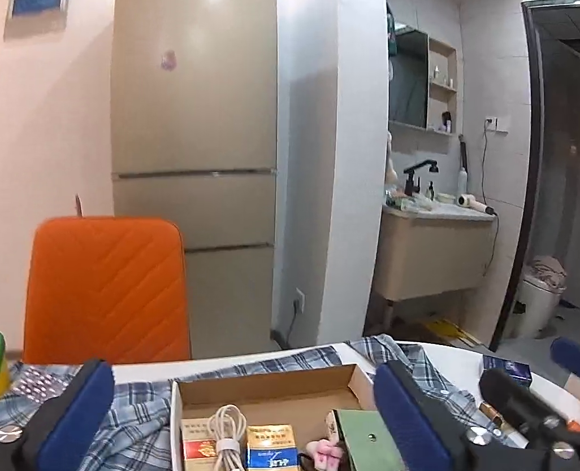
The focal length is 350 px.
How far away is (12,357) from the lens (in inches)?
51.76

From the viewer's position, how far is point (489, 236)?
1692 millimetres

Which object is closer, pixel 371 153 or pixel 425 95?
pixel 371 153

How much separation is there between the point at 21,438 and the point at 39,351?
0.715 meters

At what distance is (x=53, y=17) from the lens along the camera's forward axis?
41.21 inches

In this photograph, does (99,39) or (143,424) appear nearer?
(143,424)

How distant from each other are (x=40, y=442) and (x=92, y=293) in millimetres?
635

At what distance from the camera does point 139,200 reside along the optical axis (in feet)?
3.140

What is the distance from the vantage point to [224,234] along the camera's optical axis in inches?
42.67

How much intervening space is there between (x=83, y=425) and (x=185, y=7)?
3.657 ft

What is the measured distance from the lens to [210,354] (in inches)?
45.97

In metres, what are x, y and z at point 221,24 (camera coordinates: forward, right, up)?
(0.916, -0.184, 0.657)

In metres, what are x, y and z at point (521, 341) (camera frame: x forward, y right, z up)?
(1.911, 1.615, -0.666)

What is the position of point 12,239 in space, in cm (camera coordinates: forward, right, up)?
(121.9, -125.6, 0.9)

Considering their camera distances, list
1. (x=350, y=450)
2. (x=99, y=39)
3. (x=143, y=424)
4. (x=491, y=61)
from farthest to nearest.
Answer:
(x=491, y=61) > (x=99, y=39) > (x=143, y=424) > (x=350, y=450)

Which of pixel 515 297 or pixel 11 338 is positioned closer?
pixel 11 338

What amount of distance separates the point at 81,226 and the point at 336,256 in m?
0.967

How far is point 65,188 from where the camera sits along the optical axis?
4.194 feet

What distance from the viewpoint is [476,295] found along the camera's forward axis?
1.960 m

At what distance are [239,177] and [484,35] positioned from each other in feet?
6.299

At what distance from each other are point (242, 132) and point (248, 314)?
0.613m

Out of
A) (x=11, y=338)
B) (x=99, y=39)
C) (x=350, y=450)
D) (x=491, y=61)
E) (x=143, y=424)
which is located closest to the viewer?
(x=350, y=450)

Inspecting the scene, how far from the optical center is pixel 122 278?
60.4 centimetres
